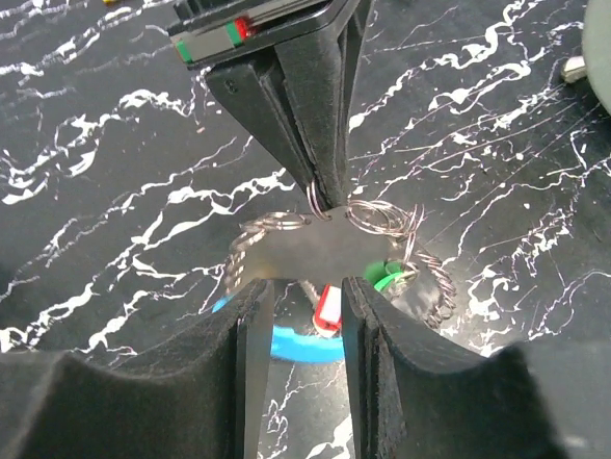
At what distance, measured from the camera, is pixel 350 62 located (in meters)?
0.189

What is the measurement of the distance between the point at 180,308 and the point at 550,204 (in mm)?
318

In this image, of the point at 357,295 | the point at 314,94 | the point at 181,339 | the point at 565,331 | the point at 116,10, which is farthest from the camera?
the point at 116,10

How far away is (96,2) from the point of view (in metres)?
0.405

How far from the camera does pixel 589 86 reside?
0.392m

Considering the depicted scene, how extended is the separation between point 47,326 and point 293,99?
10.30 inches

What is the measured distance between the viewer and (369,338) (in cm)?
10.3

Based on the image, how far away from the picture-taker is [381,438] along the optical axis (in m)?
0.091

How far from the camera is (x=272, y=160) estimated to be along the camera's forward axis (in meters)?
0.350

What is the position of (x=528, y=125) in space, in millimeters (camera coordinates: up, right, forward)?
(97, 208, 374)

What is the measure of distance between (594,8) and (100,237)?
0.437m

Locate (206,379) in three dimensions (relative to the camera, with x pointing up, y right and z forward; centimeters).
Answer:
(-2.3, -1.5, 6.3)

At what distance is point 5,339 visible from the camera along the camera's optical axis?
0.294 metres

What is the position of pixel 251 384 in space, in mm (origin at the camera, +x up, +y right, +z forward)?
(-42, -14, 110)

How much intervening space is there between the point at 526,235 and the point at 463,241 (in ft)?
0.181

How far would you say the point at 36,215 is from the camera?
0.327 meters

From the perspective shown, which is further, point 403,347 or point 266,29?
point 266,29

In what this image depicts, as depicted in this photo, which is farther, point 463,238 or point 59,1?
point 59,1

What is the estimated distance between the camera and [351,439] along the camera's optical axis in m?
0.277

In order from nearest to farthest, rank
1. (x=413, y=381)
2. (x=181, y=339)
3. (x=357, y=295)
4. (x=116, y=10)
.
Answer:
(x=413, y=381) → (x=181, y=339) → (x=357, y=295) → (x=116, y=10)

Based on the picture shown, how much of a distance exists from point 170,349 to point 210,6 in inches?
4.91

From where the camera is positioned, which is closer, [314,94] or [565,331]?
[314,94]

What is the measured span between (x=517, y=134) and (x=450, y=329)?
0.195 m
